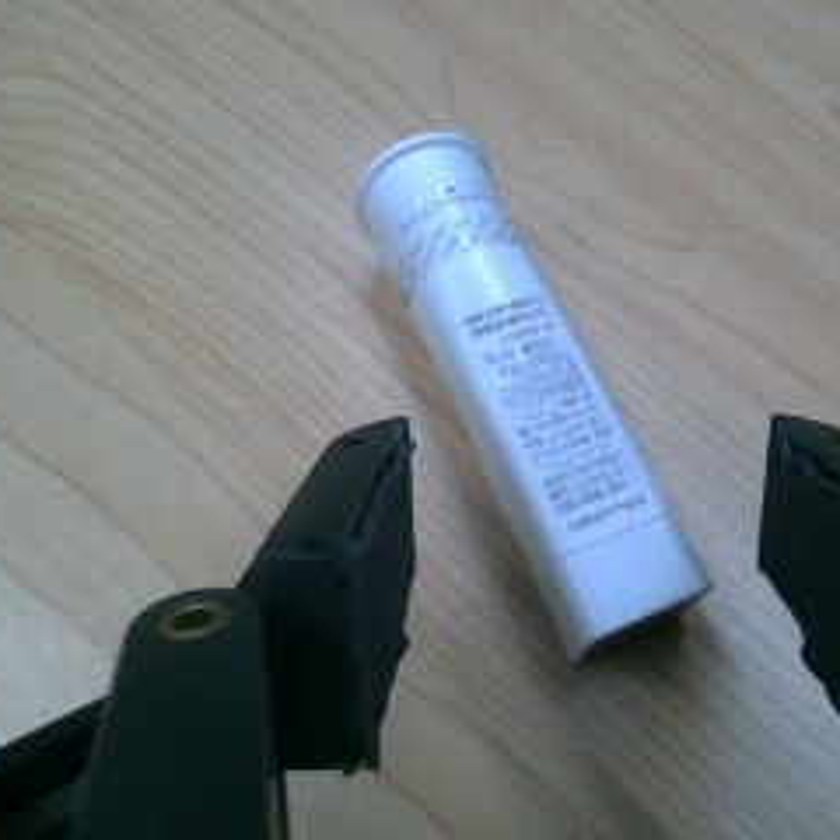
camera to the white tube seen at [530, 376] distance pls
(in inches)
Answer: 4.5 in
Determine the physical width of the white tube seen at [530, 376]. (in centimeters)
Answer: 2.1 cm
